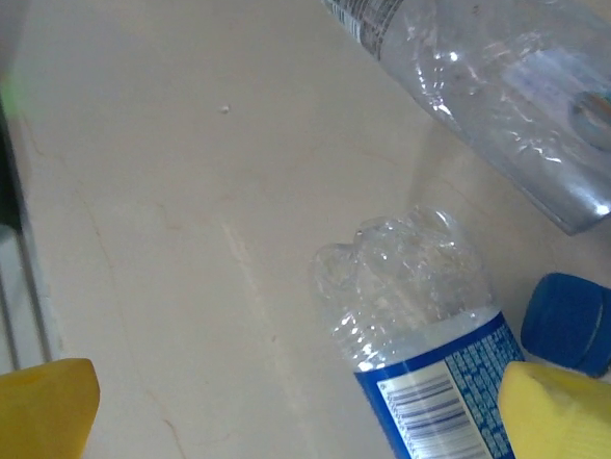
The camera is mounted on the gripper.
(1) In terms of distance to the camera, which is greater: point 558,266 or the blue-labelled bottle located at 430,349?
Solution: Point 558,266.
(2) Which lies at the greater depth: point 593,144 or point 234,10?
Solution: Point 234,10.
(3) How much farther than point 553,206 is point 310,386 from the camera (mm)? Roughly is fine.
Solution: 53 mm.
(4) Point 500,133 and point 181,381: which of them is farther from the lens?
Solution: Point 181,381.
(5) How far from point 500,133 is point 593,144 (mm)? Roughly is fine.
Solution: 27 mm.
